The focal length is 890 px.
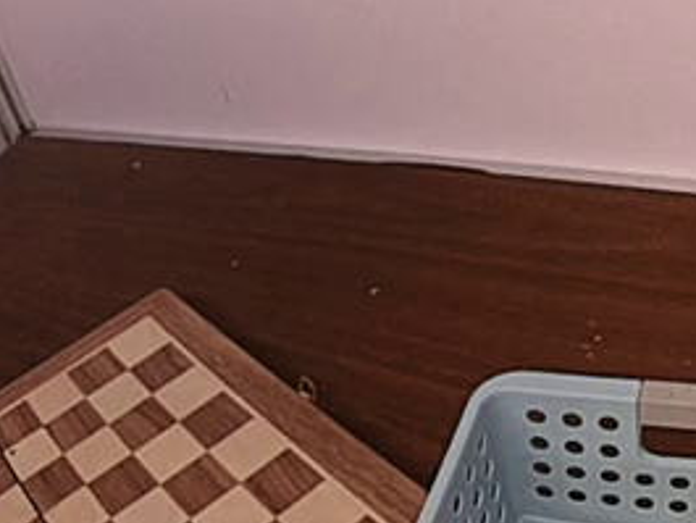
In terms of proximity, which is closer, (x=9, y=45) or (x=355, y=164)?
(x=355, y=164)

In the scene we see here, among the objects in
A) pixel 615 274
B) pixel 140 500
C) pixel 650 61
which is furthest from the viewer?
pixel 650 61

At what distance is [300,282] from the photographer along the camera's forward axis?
572 mm

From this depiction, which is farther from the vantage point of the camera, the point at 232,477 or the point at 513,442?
the point at 232,477

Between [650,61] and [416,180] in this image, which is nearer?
[650,61]

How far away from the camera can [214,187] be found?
0.697m

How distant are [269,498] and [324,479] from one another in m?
0.027

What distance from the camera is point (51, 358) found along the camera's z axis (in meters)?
0.571

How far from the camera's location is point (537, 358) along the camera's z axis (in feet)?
1.531

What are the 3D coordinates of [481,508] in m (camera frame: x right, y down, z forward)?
(0.054, 0.099, 0.347)

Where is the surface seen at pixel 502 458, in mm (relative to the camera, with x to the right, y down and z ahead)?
(64, 82, 362)

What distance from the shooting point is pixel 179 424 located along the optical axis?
0.456 meters

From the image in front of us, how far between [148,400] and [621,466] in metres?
0.257

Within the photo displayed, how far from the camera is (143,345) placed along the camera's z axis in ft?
1.697

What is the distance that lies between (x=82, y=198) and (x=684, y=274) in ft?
1.626

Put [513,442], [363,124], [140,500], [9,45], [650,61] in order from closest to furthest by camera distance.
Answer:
[513,442] → [140,500] → [650,61] → [363,124] → [9,45]

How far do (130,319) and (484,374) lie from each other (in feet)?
0.726

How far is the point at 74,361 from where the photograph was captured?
0.520 meters

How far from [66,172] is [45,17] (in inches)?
6.17

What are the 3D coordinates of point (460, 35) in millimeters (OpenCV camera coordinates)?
(78, -155, 598)

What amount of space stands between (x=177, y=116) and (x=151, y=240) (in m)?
0.183

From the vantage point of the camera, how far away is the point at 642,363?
0.444 meters

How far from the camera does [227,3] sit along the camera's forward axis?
2.246 feet
